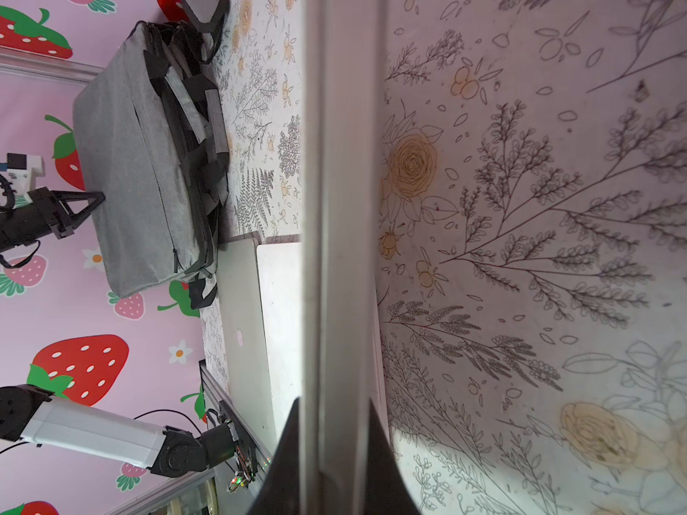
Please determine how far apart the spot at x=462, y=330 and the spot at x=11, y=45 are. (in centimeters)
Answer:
95.6 centimeters
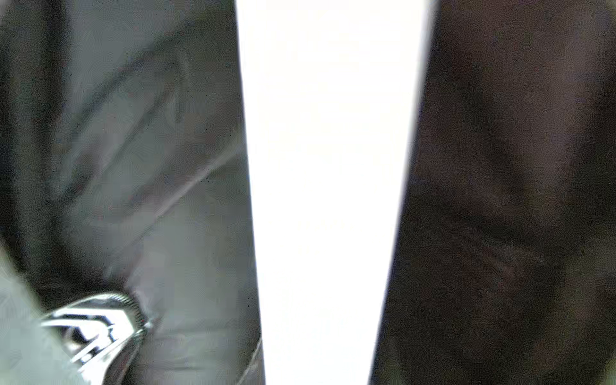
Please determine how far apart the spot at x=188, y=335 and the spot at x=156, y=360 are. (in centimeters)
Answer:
3.8 centimeters
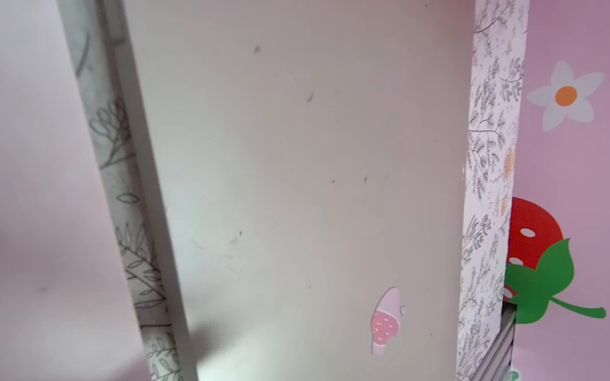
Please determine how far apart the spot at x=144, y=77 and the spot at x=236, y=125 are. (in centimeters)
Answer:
2.8 centimeters
